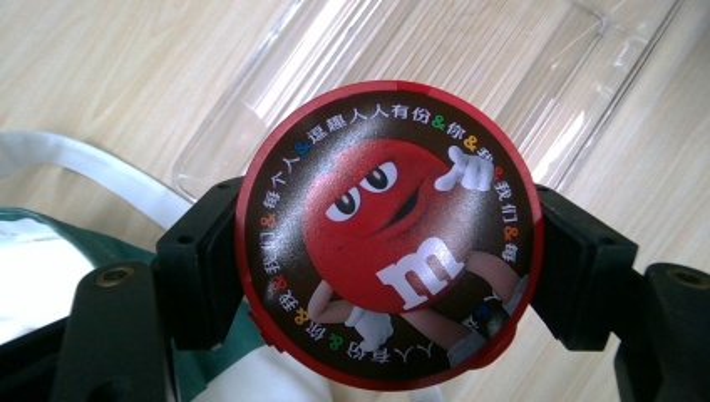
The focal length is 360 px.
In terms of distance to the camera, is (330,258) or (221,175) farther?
(221,175)

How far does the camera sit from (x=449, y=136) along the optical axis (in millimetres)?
68

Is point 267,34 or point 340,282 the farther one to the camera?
point 267,34

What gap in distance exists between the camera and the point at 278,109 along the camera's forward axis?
257 mm

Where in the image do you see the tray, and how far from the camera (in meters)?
(352,51), 0.259 meters

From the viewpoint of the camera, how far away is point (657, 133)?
252mm

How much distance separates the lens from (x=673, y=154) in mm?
251

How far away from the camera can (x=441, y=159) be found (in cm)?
6.8

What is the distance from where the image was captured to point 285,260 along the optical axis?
2.72 inches

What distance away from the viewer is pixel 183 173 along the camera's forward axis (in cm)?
25.6

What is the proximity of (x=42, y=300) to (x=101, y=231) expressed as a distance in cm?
5.7

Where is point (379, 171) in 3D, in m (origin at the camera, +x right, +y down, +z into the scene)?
(0.004, -0.006, 0.068)

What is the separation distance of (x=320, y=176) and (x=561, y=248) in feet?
0.165

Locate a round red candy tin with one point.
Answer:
(389,233)

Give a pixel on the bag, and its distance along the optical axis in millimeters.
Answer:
[42, 277], 208 millimeters

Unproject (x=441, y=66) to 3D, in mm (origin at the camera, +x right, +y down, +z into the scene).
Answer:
(61, -96, 257)

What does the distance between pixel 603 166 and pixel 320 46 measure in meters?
0.216

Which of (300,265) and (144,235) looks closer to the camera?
(300,265)

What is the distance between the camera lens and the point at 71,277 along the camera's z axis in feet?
0.682

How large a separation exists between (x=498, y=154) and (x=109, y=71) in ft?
0.962
